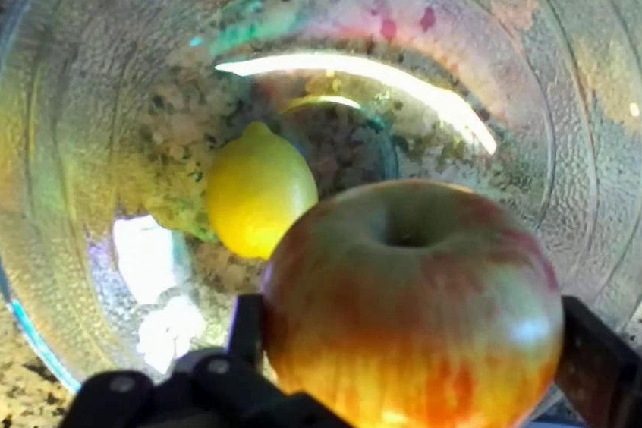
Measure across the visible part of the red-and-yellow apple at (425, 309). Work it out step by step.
True size ~ 7.3 cm
Endpoints: (268, 316), (562, 304)
Size in the image = sqrt((562 - 268)**2 + (316 - 304)**2) = 294 px
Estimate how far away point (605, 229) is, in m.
0.278
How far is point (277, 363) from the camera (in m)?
0.143
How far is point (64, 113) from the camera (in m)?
0.239
